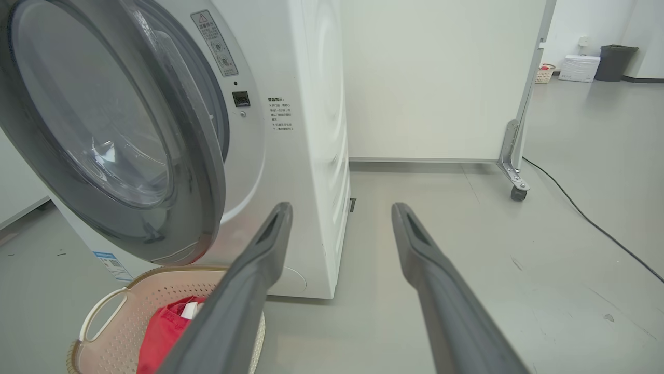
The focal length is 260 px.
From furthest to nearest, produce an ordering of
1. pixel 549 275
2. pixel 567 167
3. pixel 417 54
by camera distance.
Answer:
1. pixel 567 167
2. pixel 417 54
3. pixel 549 275

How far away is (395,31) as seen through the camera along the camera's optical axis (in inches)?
28.98

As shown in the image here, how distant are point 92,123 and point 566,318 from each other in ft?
3.23

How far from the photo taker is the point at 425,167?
1066 mm

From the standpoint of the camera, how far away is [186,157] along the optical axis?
0.24 m

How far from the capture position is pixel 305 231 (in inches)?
17.68

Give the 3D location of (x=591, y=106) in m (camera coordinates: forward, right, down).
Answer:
(1.621, 1.752, -0.656)

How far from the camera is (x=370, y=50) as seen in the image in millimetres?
775

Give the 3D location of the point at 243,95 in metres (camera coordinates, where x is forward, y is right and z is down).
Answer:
(0.346, -0.120, -0.148)

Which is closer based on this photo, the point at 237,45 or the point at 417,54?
the point at 237,45

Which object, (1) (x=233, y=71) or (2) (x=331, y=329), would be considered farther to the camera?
(2) (x=331, y=329)

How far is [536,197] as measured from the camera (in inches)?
33.28

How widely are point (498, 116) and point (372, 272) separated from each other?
2.200ft

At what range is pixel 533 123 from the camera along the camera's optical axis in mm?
1397

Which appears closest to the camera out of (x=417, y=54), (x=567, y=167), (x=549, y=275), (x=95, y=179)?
(x=95, y=179)

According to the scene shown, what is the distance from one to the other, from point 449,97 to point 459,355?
92.3cm

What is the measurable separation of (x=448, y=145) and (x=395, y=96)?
0.877 feet

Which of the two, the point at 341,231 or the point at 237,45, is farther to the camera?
the point at 341,231

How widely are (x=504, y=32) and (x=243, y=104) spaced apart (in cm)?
77.7

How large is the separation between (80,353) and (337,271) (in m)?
0.47

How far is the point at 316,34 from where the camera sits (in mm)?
366

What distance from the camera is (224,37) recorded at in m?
0.31

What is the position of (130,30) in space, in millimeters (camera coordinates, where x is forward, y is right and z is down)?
(187, -154, -132)
